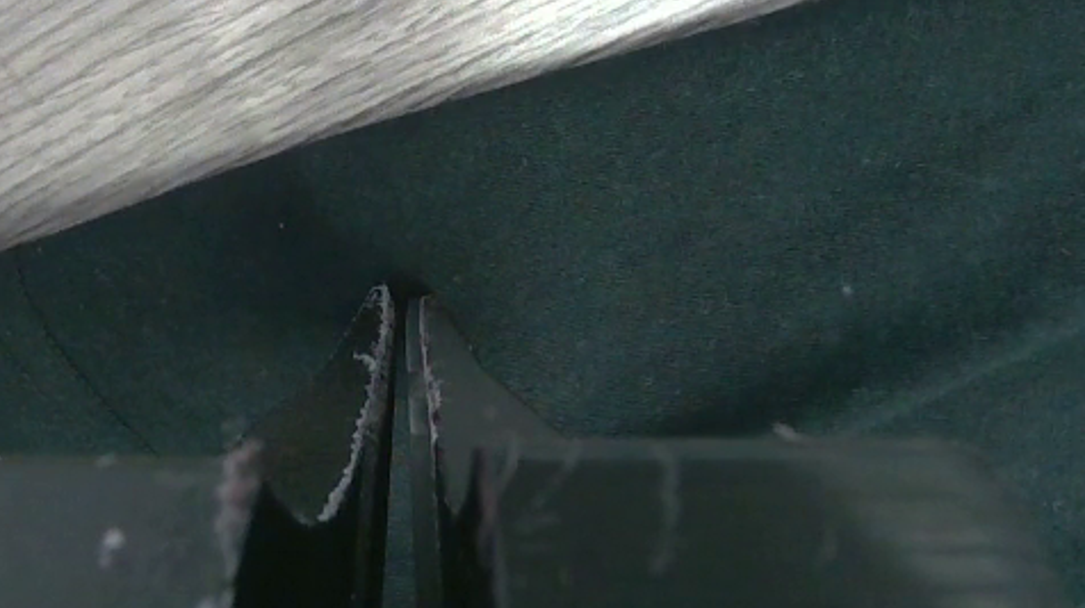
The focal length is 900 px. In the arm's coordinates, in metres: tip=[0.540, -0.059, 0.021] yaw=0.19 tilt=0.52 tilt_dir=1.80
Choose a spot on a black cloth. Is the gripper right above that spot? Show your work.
Black cloth: pixel (858, 212)
Going straight down, the gripper lands at: (406, 308)
Gap right in the image ≈ 0.070 m
Gap up in the image ≈ 0.020 m
Image right, in the arm's axes = (cos(yaw), sin(yaw)) = (cos(0.19), sin(0.19)) = (0.982, 0.189)
Image up, in the arm's axes = (-sin(yaw), cos(yaw)) = (-0.189, 0.982)
Move = gap right × image right + gap up × image up = 0.070 × (0.982, 0.189) + 0.020 × (-0.189, 0.982) = (0.065, 0.033) m
Goal = tip + move = (0.540, -0.059) + (0.065, 0.033) = (0.605, -0.026) m
Distance to move = √(0.065² + 0.033²) = 0.073 m
Lined up (within 0.02 m)? 0.073 ≥ 0.02, so no
